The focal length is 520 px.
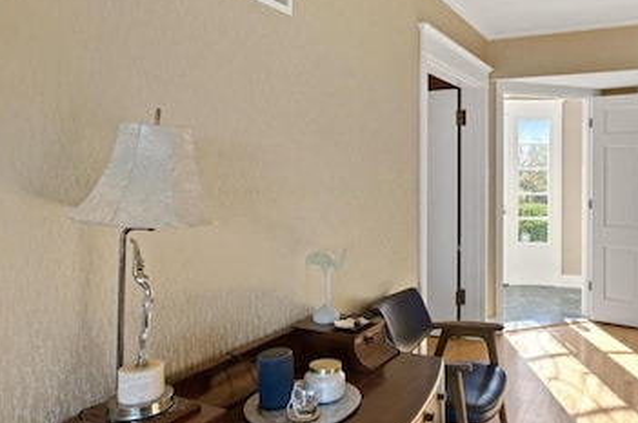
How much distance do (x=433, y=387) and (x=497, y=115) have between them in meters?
2.93

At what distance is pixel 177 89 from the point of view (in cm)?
147

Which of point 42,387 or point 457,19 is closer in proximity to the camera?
point 42,387

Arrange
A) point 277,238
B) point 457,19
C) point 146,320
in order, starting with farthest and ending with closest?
point 457,19
point 277,238
point 146,320

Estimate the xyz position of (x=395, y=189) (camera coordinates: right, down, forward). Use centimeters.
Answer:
(40, -12, 259)

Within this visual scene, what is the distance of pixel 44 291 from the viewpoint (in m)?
1.25

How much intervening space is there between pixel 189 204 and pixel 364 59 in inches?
54.9

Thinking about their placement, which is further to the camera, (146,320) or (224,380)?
(224,380)

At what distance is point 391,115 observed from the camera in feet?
8.28

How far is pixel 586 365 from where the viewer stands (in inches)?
132

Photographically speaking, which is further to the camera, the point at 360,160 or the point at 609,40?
the point at 609,40

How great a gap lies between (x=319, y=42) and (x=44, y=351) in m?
1.33

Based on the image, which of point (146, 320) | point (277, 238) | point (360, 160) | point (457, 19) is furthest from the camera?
point (457, 19)

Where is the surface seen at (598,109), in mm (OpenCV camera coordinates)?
(2456, -892, 4091)

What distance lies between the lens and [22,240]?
3.94 ft

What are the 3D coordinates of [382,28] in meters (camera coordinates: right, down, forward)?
(0.32, -0.89, 2.42)

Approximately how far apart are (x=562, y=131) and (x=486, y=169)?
2.10 meters

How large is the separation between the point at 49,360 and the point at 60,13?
2.45 ft

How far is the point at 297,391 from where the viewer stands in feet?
4.71

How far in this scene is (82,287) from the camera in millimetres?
1311

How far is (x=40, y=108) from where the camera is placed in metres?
1.21

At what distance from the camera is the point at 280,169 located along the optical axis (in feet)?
6.04

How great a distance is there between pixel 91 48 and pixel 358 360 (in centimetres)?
117
